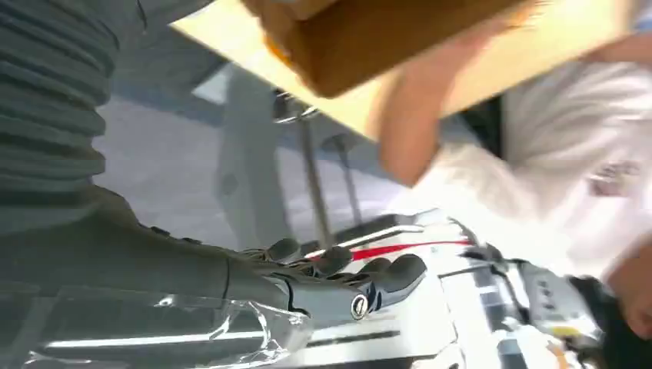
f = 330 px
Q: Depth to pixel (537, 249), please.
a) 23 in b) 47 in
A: a
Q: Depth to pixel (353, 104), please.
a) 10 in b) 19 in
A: b
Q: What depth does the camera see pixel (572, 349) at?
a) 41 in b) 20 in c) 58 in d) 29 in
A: c
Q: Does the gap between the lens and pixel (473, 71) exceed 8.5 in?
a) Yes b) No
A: a
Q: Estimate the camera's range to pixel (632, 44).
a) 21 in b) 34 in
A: a
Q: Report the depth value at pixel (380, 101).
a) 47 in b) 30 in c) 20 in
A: c
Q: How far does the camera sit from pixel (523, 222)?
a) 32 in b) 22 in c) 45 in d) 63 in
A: b
